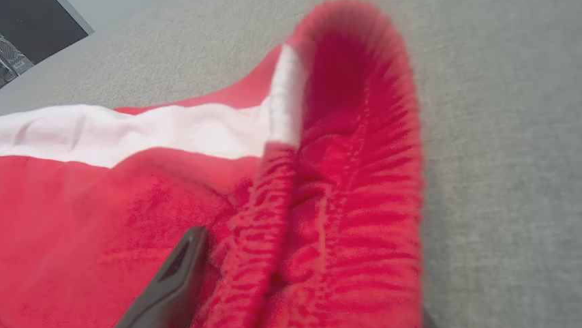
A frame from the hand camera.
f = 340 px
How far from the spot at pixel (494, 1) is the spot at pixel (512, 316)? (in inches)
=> around 4.8 inches
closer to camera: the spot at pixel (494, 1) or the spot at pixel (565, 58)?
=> the spot at pixel (565, 58)
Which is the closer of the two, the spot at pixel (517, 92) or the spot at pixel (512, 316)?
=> the spot at pixel (512, 316)
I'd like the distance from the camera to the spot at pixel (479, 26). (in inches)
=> around 5.3 inches
